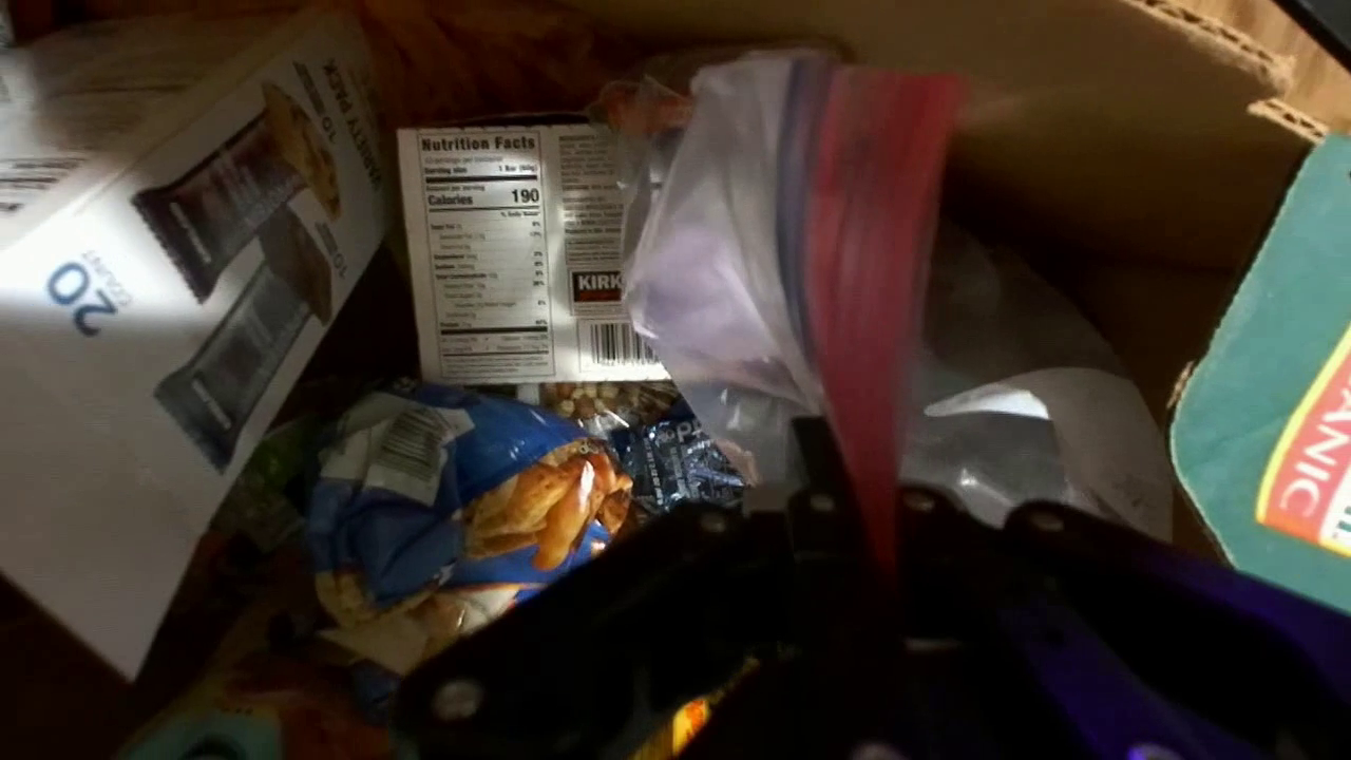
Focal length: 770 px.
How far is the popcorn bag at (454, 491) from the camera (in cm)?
31.1
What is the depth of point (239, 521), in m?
0.360
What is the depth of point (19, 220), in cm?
19.1
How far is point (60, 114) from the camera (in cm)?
24.4
